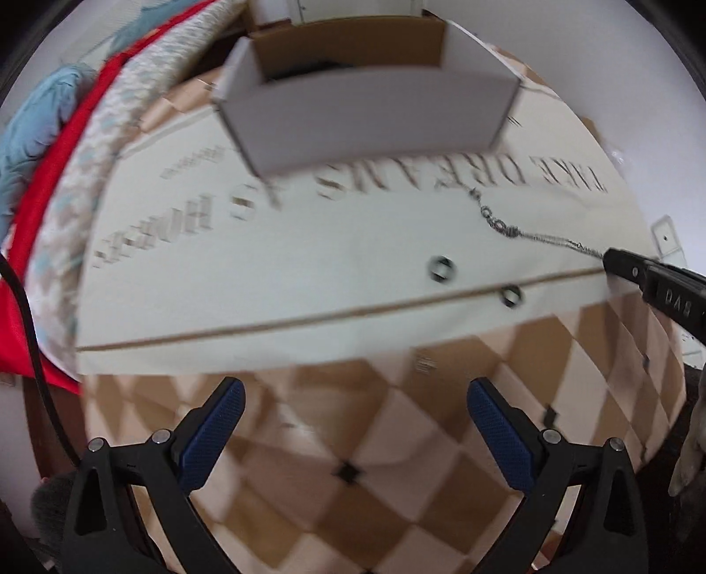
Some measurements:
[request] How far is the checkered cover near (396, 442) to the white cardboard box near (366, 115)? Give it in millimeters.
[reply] roughly 180 millimeters
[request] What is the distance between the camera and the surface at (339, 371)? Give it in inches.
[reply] About 5.3 inches.
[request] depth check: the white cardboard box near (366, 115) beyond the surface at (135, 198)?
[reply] no
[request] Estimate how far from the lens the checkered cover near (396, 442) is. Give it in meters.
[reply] The checkered cover near (396, 442) sits about 0.123 meters away.
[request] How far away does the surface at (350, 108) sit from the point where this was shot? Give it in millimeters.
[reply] Maybe 124 millimeters.
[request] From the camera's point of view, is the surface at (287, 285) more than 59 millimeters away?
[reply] yes
